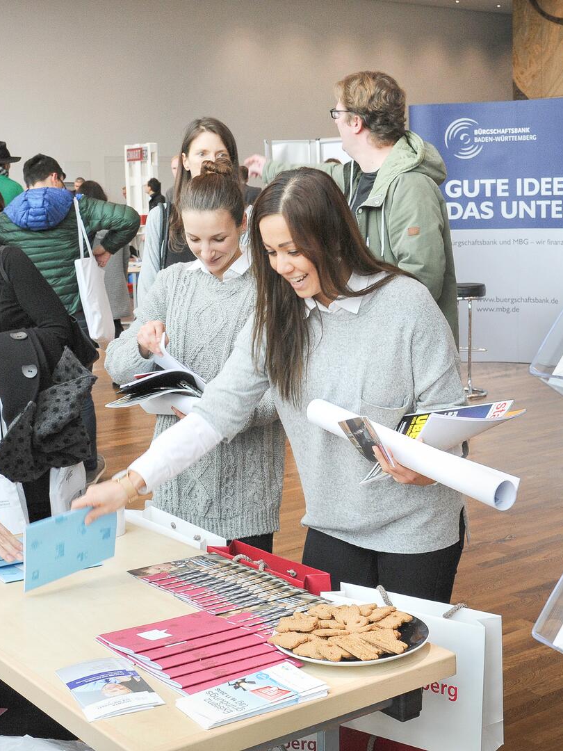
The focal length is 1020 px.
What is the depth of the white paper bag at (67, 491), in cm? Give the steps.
Endpoints: (82, 462), (51, 515)
Actual size ≈ 17.0 cm
Size in pixels = sqrt((82 - 51)^2 + (515 - 462)^2) = 61 px
Distance = focal length * actual size / size in pixels = 1020 * 17.0 / 61 = 284.3 cm
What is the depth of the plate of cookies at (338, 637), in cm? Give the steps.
Endpoints: (272, 634), (428, 634)
Actual size ≈ 25.1 cm
Size in pixels = 428 - 272 = 156 px
Distance = focal length * actual size / size in pixels = 1020 * 25.1 / 156 = 164.1 cm
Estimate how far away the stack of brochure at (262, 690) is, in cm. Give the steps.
Endpoints: (183, 713), (313, 676)
Actual size ≈ 19.5 cm
Size in pixels = sqrt((313 - 183)^2 + (713 - 676)^2) = 135 px
Distance = focal length * actual size / size in pixels = 1020 * 19.5 / 135 = 147.3 cm
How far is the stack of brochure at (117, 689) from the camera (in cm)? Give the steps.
Endpoints: (56, 673), (164, 703)
Actual size ≈ 16.6 cm
Size in pixels = sqrt((164 - 56)^2 + (703 - 673)^2) = 112 px
Distance = focal length * actual size / size in pixels = 1020 * 16.6 / 112 = 151.2 cm
